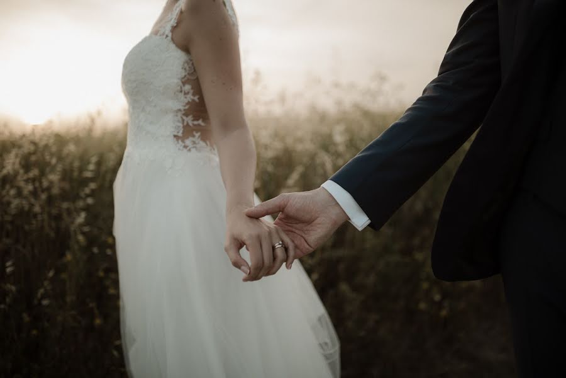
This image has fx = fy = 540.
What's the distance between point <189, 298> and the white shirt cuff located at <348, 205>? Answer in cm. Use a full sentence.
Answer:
Between point <189, 298> and the white shirt cuff located at <348, 205>, the distance is 33.3 cm.
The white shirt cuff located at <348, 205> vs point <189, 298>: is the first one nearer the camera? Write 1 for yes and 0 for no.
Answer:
1
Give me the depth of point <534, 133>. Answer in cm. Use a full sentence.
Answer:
Point <534, 133> has a depth from the camera of 68.7 cm.
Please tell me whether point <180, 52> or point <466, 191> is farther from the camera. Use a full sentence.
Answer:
Between point <180, 52> and point <466, 191>, the greater distance from the camera belongs to point <180, 52>.
